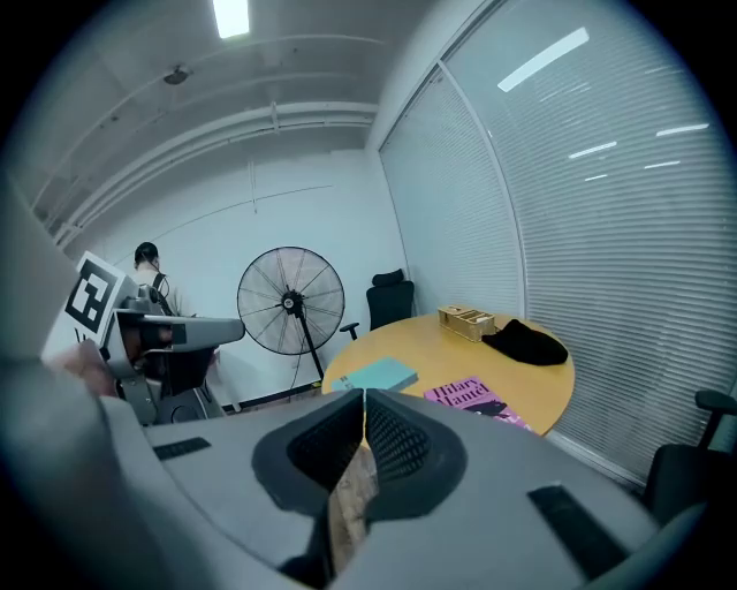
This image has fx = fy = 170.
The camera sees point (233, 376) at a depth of 147 centimetres.
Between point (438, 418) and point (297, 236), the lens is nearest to point (438, 418).
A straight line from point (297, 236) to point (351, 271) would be 64 centimetres long.
